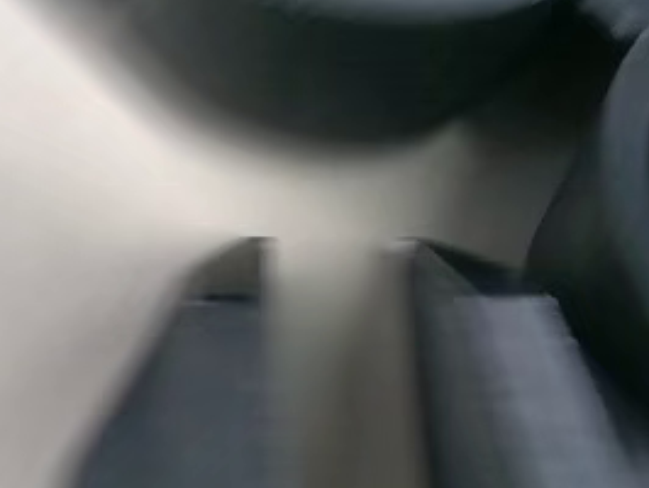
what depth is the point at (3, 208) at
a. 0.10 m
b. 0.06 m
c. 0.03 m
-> a
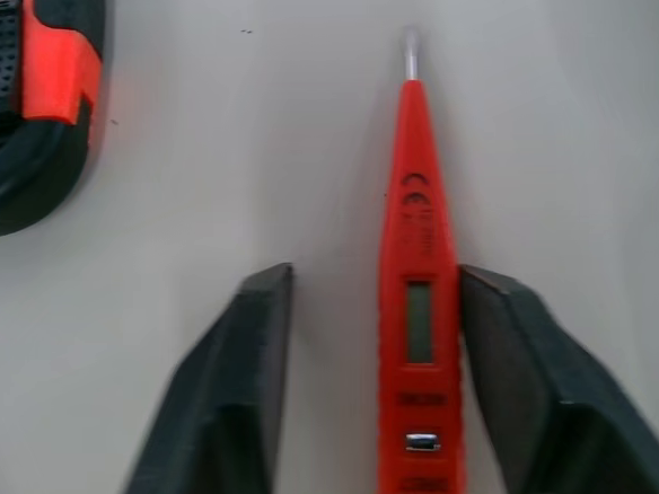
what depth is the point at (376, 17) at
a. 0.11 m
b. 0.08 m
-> a
